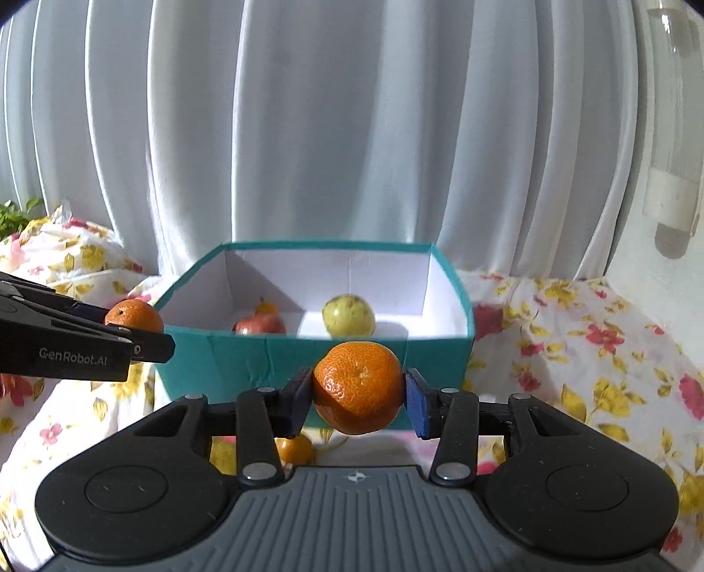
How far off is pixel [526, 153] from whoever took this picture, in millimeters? 430 millimeters.
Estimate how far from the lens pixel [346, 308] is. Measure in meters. 0.372 meters.
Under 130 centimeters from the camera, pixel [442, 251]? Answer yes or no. Yes.
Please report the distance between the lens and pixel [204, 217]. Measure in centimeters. 49.8 centimeters.
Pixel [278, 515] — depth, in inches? 1.7 inches.
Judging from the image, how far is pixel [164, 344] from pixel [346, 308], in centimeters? 23.7 centimeters.
